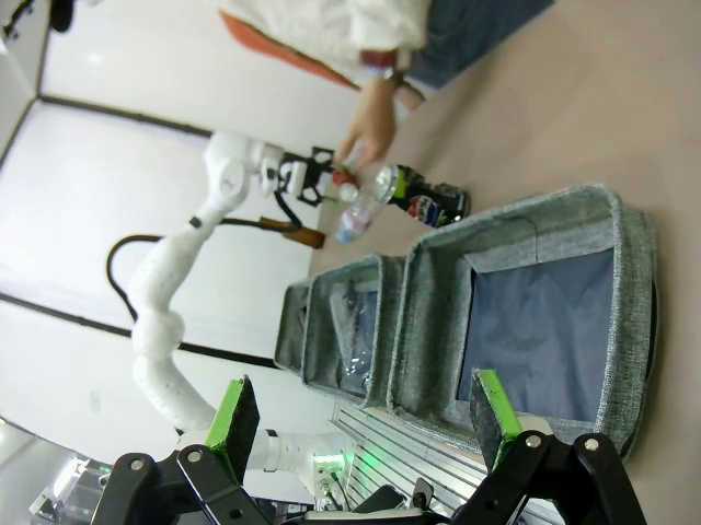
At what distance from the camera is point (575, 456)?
86 mm

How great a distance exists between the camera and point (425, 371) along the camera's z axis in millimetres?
465

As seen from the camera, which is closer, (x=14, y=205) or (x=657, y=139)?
(x=657, y=139)

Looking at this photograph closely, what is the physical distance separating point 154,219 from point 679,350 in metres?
1.693

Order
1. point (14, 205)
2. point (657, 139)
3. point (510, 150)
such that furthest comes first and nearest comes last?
point (14, 205), point (510, 150), point (657, 139)

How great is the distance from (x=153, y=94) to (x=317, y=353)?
144.3 centimetres

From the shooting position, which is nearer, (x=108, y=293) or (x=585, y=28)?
(x=585, y=28)

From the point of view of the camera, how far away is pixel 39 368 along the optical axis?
4.116ft

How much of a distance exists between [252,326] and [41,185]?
113.3cm

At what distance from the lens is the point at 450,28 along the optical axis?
59.6cm

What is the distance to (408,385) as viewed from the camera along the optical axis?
0.454 meters

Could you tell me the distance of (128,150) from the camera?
1.526 metres

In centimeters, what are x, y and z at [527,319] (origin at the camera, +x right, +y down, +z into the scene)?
(17.9, 5.1, 38.6)

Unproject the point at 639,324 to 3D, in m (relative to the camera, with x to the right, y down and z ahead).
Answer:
(0.201, 0.038, 0.230)

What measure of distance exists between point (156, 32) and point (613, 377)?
1.625 meters

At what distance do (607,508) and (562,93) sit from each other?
0.469 meters

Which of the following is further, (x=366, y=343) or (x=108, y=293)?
(x=108, y=293)

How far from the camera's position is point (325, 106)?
65.78 inches

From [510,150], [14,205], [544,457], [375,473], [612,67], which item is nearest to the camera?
[544,457]

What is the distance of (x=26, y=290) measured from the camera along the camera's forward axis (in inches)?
46.77

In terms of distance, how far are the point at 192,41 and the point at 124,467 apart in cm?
157.3

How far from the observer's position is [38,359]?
1248 mm

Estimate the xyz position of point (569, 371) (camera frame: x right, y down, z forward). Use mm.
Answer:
(196, 92, 321)
